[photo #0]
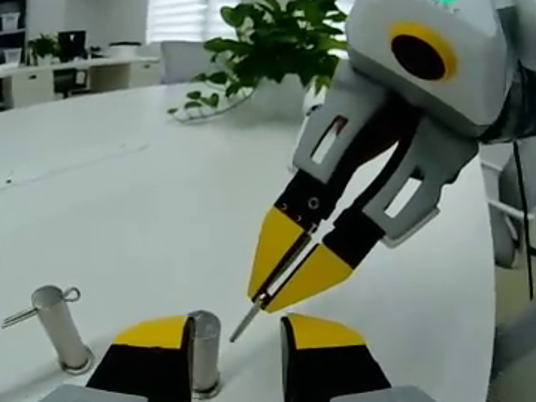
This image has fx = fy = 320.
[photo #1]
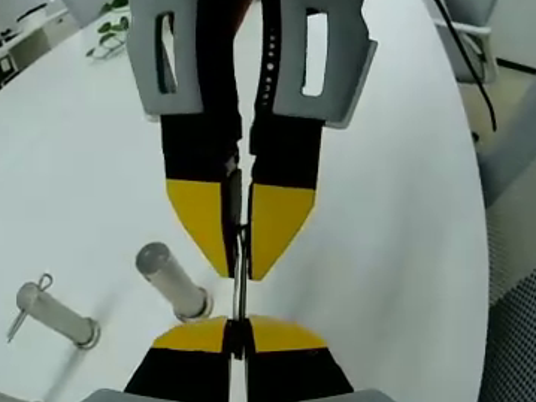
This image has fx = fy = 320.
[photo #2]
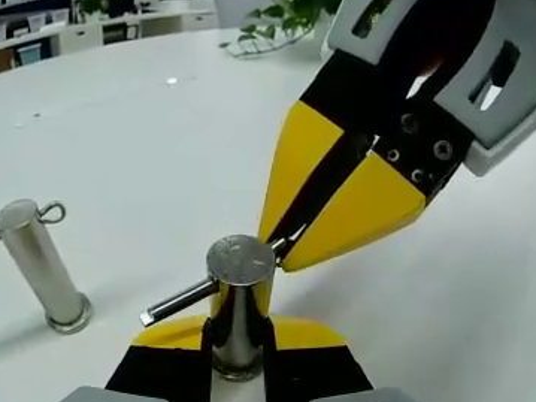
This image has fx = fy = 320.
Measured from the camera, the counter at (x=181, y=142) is 28.4 cm away.
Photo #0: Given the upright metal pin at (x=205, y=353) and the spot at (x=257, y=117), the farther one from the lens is the spot at (x=257, y=117).
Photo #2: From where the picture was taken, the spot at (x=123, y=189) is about 21.8 cm away.
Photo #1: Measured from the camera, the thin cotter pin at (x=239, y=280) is 12.5 cm away.
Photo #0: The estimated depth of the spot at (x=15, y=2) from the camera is 293.0 cm.
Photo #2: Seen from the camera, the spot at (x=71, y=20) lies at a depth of 350.6 cm.
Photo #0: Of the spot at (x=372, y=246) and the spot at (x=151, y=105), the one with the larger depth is the spot at (x=151, y=105).
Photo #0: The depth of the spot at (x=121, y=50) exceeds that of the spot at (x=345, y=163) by 290.9 cm.
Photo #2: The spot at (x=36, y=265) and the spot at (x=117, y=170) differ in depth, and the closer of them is the spot at (x=36, y=265).
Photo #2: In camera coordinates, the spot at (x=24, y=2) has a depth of 290.6 cm.
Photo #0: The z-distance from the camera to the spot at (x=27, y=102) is 203.7 cm.
